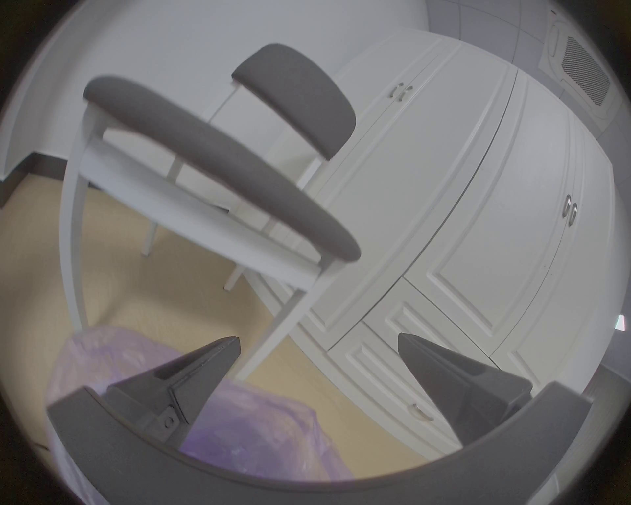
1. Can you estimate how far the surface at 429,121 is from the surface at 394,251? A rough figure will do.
approximately 50 centimeters
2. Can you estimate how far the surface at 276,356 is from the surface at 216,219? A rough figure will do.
approximately 52 centimeters
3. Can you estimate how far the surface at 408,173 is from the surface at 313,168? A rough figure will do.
approximately 31 centimeters
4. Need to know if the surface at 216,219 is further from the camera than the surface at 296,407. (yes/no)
no
